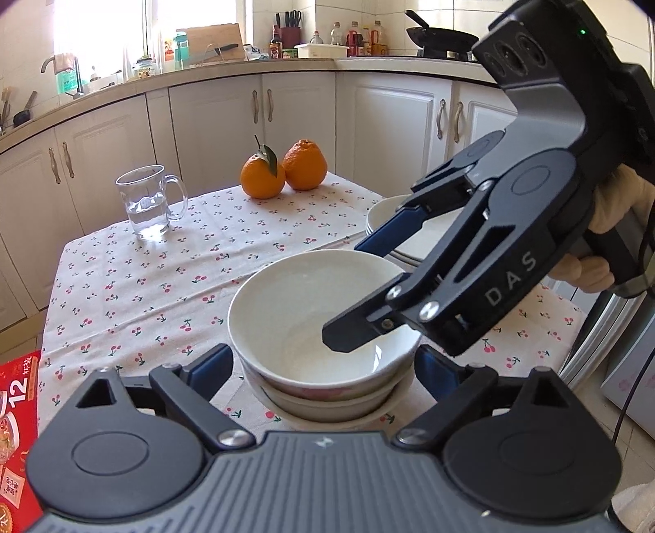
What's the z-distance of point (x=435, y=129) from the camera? About 36.6 inches.
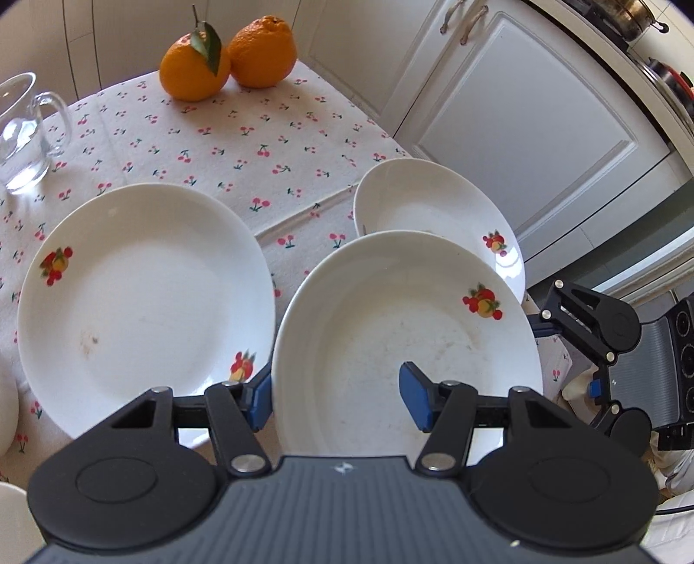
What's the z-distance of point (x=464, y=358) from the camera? About 6.8 inches.
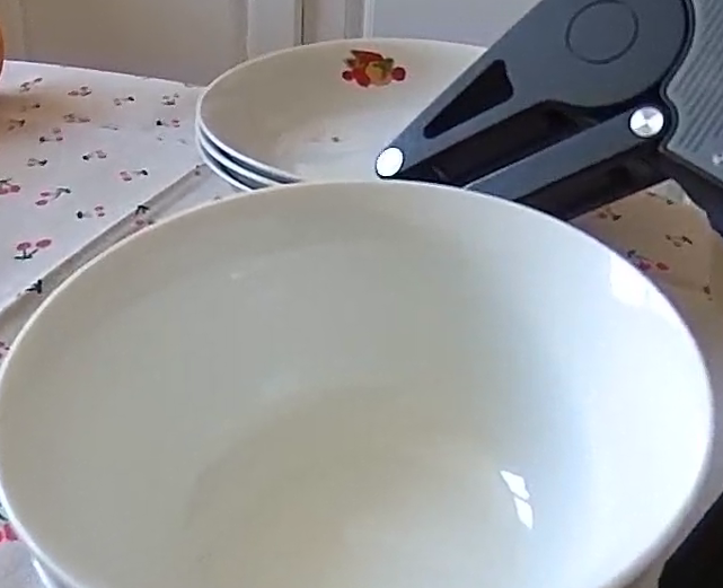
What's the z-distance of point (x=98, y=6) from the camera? About 46.3 inches.
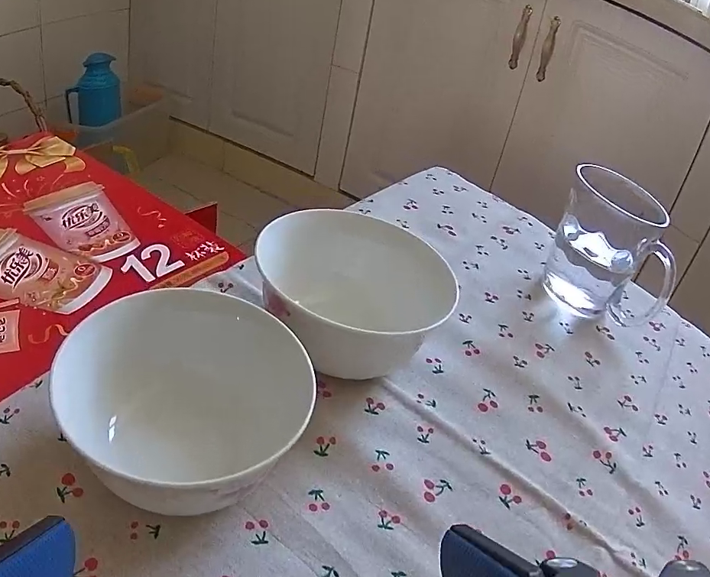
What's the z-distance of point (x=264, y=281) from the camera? About 10.9 inches.
